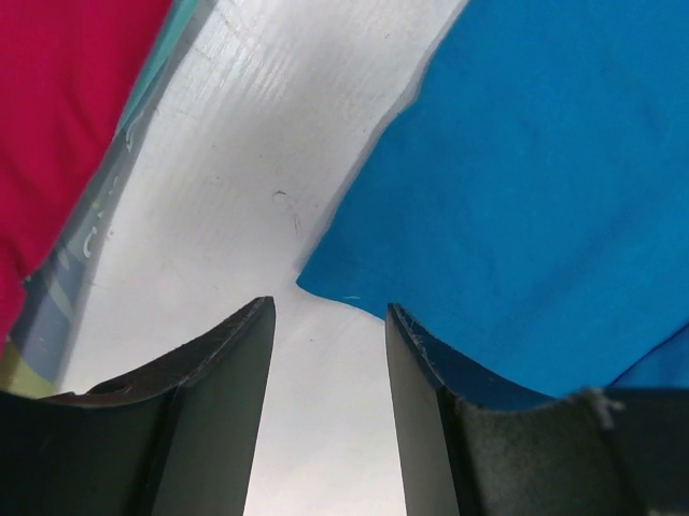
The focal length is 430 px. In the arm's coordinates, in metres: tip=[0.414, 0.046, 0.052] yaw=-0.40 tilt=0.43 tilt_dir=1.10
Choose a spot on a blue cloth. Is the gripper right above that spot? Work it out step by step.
Blue cloth: at (515, 210)
Where the gripper would land: (329, 263)
Offset right in the image ≈ 0.078 m
Offset up in the image ≈ 0.023 m
Image right, in the arm's axes = (cos(yaw), sin(yaw)) = (cos(-0.40), sin(-0.40)) = (0.921, -0.389)
Image up, in the arm's axes = (-sin(yaw), cos(yaw)) = (0.389, 0.921)
Move = offset right × image right + offset up × image up = 0.078 × (0.921, -0.389) + 0.023 × (0.389, 0.921) = (0.081, -0.009) m
Goal = tip + move = (0.414, 0.046) + (0.081, -0.009) = (0.495, 0.037) m
Length of the move = √(0.081² + (-0.009)²) = 0.081 m
Lined up (within 0.02 m)? 0.081 ≥ 0.02, so no
